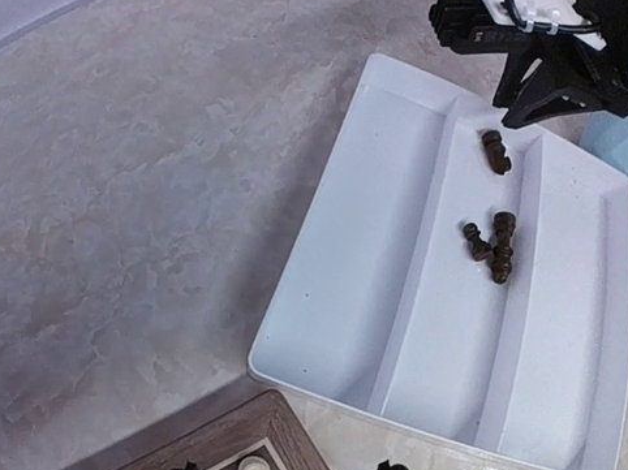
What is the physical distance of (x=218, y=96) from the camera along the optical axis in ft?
1.16

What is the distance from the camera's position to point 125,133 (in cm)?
32.5

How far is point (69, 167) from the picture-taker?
305 millimetres

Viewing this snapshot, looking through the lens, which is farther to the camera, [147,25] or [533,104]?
[147,25]

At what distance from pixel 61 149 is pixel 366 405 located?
286 millimetres

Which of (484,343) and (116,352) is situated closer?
(116,352)

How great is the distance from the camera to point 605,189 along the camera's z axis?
0.37 metres

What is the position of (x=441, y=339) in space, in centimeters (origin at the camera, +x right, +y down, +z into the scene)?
(8.6, 6.9, 29.6)

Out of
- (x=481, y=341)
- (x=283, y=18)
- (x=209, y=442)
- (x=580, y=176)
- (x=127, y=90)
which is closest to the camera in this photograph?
(x=209, y=442)

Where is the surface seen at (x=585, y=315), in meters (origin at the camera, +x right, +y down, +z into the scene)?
(0.221, 0.062, 0.325)

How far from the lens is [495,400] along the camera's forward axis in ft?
0.90

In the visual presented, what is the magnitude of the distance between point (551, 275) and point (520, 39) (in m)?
0.20

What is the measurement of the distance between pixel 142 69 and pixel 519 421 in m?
0.40

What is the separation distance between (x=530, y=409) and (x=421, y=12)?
1.300 feet

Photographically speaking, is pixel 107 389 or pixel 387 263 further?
pixel 387 263

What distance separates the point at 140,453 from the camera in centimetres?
23.7

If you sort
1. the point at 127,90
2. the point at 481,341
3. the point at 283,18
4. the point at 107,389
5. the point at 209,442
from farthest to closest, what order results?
the point at 283,18, the point at 127,90, the point at 481,341, the point at 107,389, the point at 209,442

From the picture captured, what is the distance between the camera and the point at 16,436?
22.3cm

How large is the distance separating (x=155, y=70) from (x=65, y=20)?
0.13 m

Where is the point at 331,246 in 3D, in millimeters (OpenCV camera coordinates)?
(12, 8, 311)

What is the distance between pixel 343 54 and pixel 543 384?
0.32 metres

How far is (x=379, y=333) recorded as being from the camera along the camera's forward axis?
0.29 meters

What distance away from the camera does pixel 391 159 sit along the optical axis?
0.35 metres
